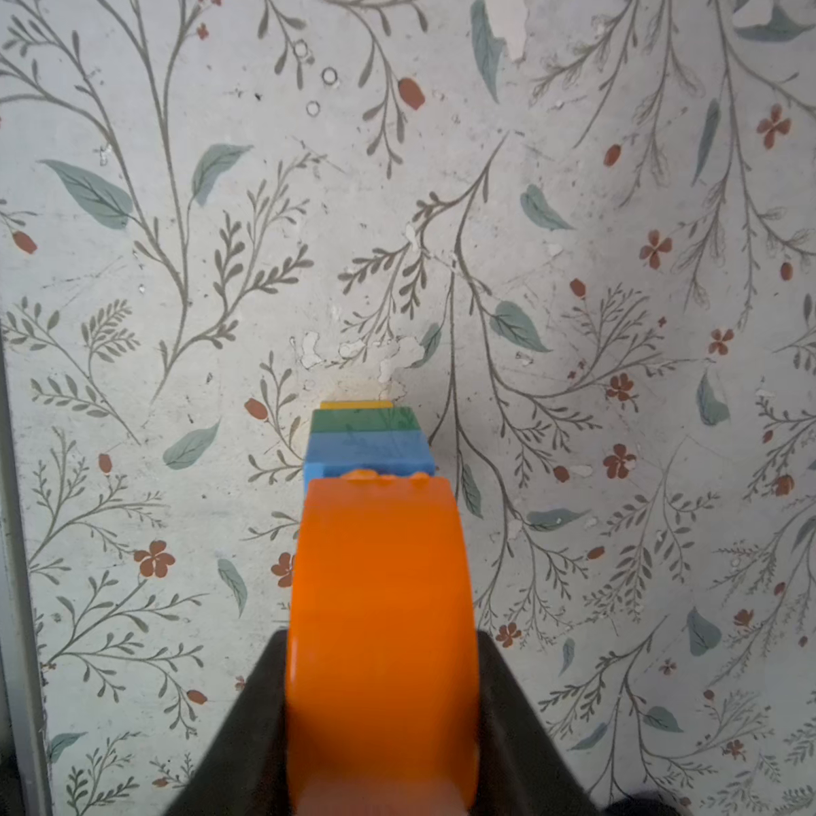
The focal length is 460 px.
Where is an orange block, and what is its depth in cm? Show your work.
Location: (383, 684)
Endpoints: (287, 643), (475, 643)
Span in pixels = 475 - 287 = 188 px
Physical span ≈ 3.2 cm
Depth = focal length × physical span / span in pixels = 460 × 3.2 / 188 = 7.8 cm
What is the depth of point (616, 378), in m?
0.21
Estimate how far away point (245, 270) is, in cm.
18.5
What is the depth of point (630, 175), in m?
0.19
